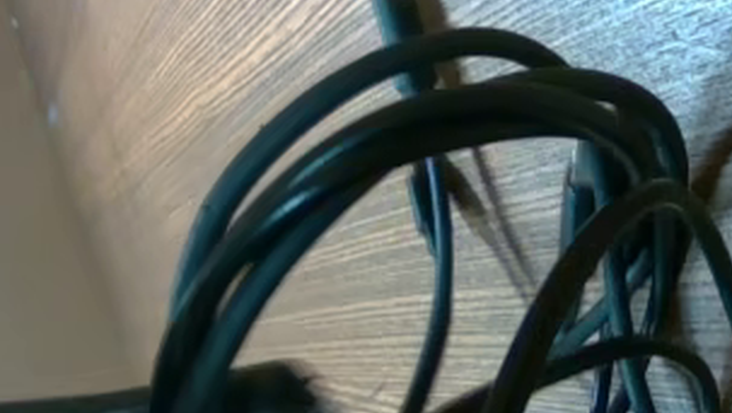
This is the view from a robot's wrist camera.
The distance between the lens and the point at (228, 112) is 12.9 inches.
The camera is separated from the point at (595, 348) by 5.5 inches.
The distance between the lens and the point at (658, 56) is 5.2 inches.
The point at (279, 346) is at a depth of 14.0 inches.
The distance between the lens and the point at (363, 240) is 9.9 inches.
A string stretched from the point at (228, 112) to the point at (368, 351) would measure 4.7 inches.
